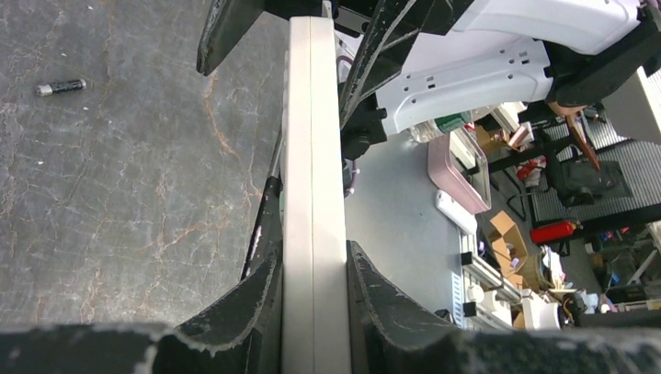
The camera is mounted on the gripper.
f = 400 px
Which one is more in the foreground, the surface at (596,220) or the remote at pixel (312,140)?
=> The remote at pixel (312,140)
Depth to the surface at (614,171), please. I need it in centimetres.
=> 357.4 cm
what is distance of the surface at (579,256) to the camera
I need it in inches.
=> 177.1 in
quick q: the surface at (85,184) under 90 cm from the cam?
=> Yes
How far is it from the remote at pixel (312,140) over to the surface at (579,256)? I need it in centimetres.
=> 525.5 cm
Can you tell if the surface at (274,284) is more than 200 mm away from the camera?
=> No
